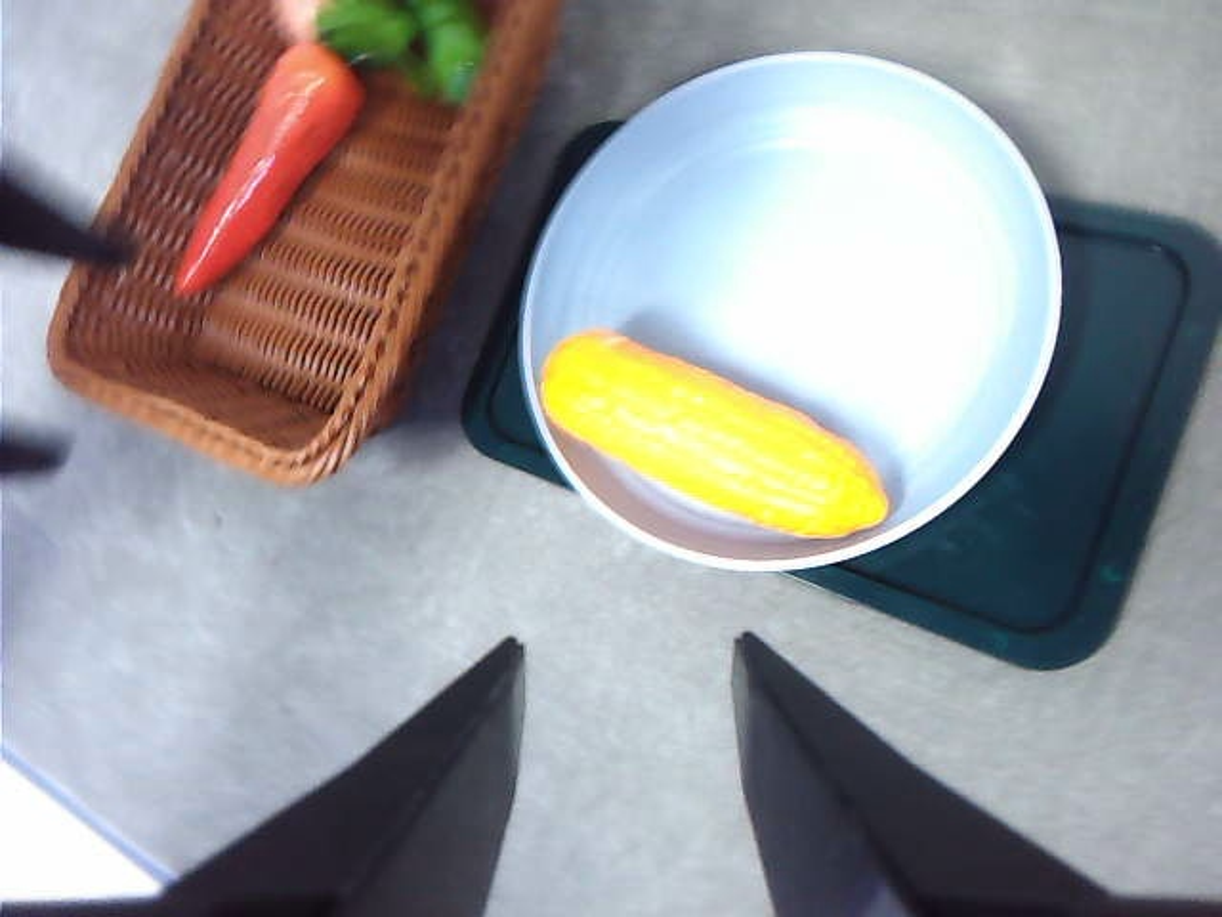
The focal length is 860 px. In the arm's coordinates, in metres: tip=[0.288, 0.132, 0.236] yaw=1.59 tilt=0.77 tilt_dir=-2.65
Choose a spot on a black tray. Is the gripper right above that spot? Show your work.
Black tray: pixel (1020, 574)
Going straight down, the gripper lands at: (860, 701)
Offset right in the picture ≈ 0.056 m
Offset up in the picture ≈ 0.043 m
Picture right, in the arm's axes = (cos(yaw), sin(yaw)) = (cos(1.59), sin(1.59)) = (-0.019, 1.000)
Picture up, in the arm's axes = (-sin(yaw), cos(yaw)) = (-1.000, -0.019)
Move = offset right × picture right + offset up × picture up = 0.056 × (-0.019, 1.000) + 0.043 × (-1.000, -0.019) = (-0.044, 0.055) m
New position = tip + move = (0.288, 0.132) + (-0.044, 0.055) = (0.244, 0.187) m
Length of the move = √((-0.044)² + 0.055²) = 0.070 m
Lined up (within 0.02 m)? 0.070 ≥ 0.02, so no
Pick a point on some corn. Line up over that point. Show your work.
Corn: pixel (736, 449)
Going straight down, the gripper lands at: (860, 701)
Offset right in the picture ≈ -0.028 m
Offset up in the picture ≈ 0.082 m
Picture right, in the arm's axes = (cos(yaw), sin(yaw)) = (cos(1.59), sin(1.59)) = (-0.019, 1.000)
Picture up, in the arm's axes = (-sin(yaw), cos(yaw)) = (-1.000, -0.019)
Move = offset right × picture right + offset up × picture up = -0.028 × (-0.019, 1.000) + 0.082 × (-1.000, -0.019) = (-0.081, -0.030) m
New position = tip + move = (0.288, 0.132) + (-0.081, -0.030) = (0.207, 0.102) m
Length of the move = √((-0.081)² + (-0.030)²) = 0.086 m
Already lined up (within 0.02 m)? 0.086 ≥ 0.02, so no
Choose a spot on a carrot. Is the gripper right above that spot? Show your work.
Carrot: pixel (312, 96)
Going straight down, the gripper lands at: (860, 701)
Offset right in the picture ≈ -0.220 m
Offset up in the picture ≈ 0.267 m
Picture right, in the arm's axes = (cos(yaw), sin(yaw)) = (cos(1.59), sin(1.59)) = (-0.019, 1.000)
Picture up, in the arm's axes = (-sin(yaw), cos(yaw)) = (-1.000, -0.019)
Move = offset right × picture right + offset up × picture up = -0.220 × (-0.019, 1.000) + 0.267 × (-1.000, -0.019) = (-0.263, -0.225) m
New position = tip + move = (0.288, 0.132) + (-0.263, -0.225) = (0.025, -0.093) m
Length of the move = √((-0.263)² + (-0.225)²) = 0.346 m
Lined up (within 0.02 m)? 0.346 ≥ 0.02, so no
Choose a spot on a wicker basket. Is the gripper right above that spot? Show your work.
Wicker basket: pixel (273, 371)
Going straight down, the gripper lands at: (860, 701)
Offset right in the picture ≈ -0.262 m
Offset up in the picture ≈ 0.151 m
Picture right, in the arm's axes = (cos(yaw), sin(yaw)) = (cos(1.59), sin(1.59)) = (-0.019, 1.000)
Picture up, in the arm's axes = (-sin(yaw), cos(yaw)) = (-1.000, -0.019)
Move = offset right × picture right + offset up × picture up = -0.262 × (-0.019, 1.000) + 0.151 × (-1.000, -0.019) = (-0.146, -0.265) m
New position = tip + move = (0.288, 0.132) + (-0.146, -0.265) = (0.142, -0.133) m
Length of the move = √((-0.146)² + (-0.265)²) = 0.303 m
Lined up (within 0.02 m)? 0.303 ≥ 0.02, so no
